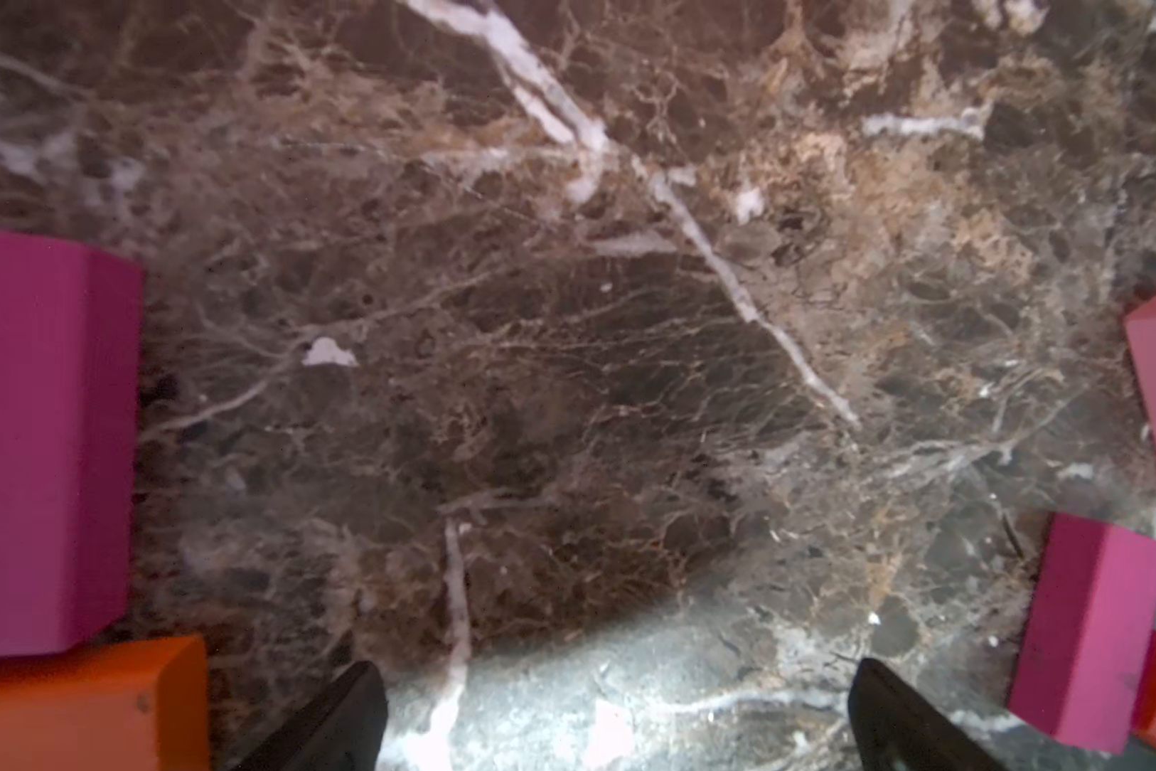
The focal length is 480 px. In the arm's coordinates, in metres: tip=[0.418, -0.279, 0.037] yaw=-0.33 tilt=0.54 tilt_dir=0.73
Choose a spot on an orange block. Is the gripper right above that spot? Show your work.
Orange block: pixel (76, 757)
Where the gripper would land: (590, 643)
Error right in the image ≈ -0.088 m
Error up in the image ≈ 0.000 m
Image right, in the arm's axes = (cos(yaw), sin(yaw)) = (cos(-0.33), sin(-0.33)) = (0.946, -0.324)
Image up, in the arm's axes = (-sin(yaw), cos(yaw)) = (0.324, 0.946)
Move = error right * image right + error up * image up = -0.088 * (0.946, -0.324) + 0.000 * (0.324, 0.946) = (-0.083, 0.029) m
Target = tip + move = (0.418, -0.279) + (-0.083, 0.029) = (0.335, -0.250) m
Length of the move = sqrt((-0.083)^2 + 0.029^2) = 0.088 m
Lined up (within 0.02 m)? 0.088 >= 0.02, so no
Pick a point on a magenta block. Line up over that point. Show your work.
Magenta block: pixel (1095, 606)
Where the gripper would land: (590, 643)
Error right in the image ≈ 0.144 m
Error up in the image ≈ -0.001 m
Image right, in the arm's axes = (cos(yaw), sin(yaw)) = (cos(-0.33), sin(-0.33)) = (0.946, -0.324)
Image up, in the arm's axes = (-sin(yaw), cos(yaw)) = (0.324, 0.946)
Move = error right * image right + error up * image up = 0.144 * (0.946, -0.324) + (-0.001) * (0.324, 0.946) = (0.136, -0.048) m
Target = tip + move = (0.418, -0.279) + (0.136, -0.048) = (0.554, -0.327) m
Length of the move = sqrt(0.136^2 + (-0.048)^2) = 0.144 m
Lined up before the move (within 0.02 m)? 0.144 >= 0.02, so no
